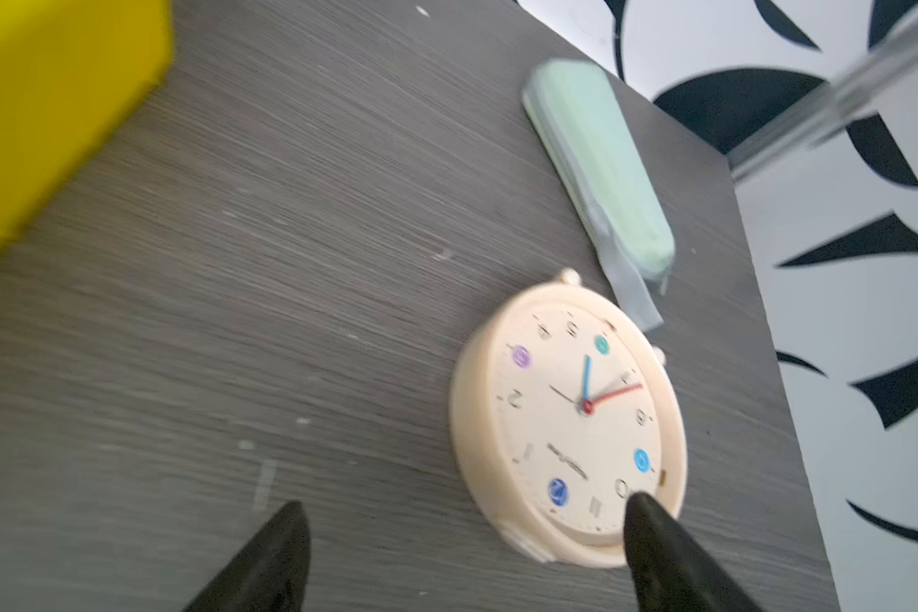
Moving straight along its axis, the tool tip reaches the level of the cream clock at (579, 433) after 8 cm.
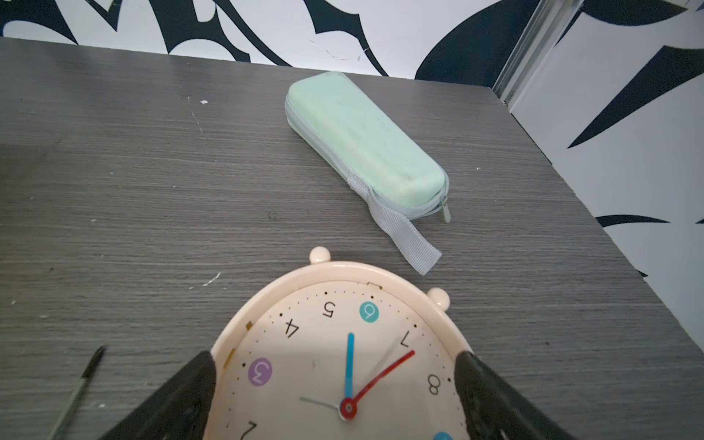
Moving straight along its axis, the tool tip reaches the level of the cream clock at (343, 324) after 3 cm.
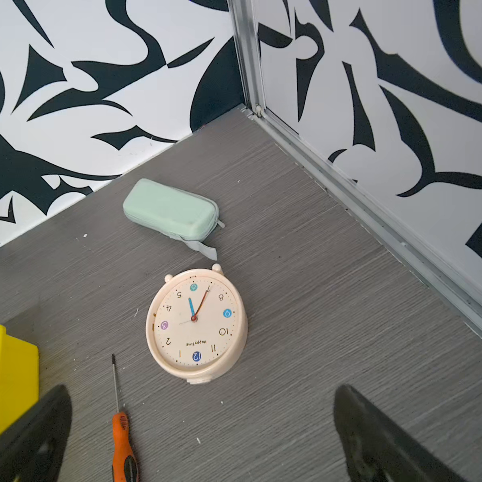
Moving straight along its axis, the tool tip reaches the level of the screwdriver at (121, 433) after 12 cm.
